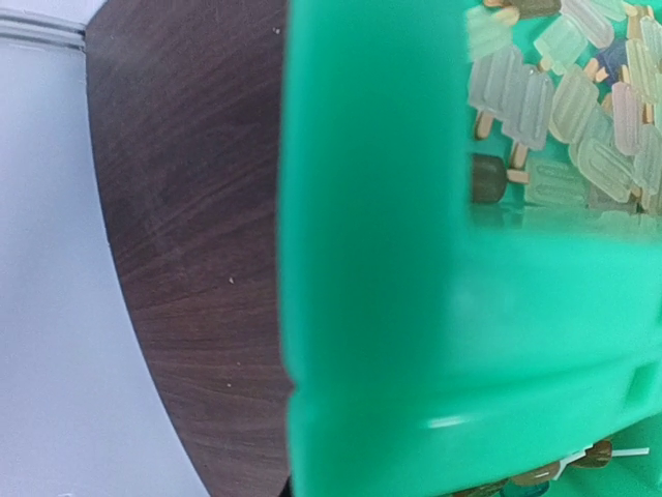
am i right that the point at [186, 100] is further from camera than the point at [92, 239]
no
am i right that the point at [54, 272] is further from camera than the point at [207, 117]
yes
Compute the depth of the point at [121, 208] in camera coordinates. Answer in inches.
around 10.6 inches
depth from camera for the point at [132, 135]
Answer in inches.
around 9.8 inches
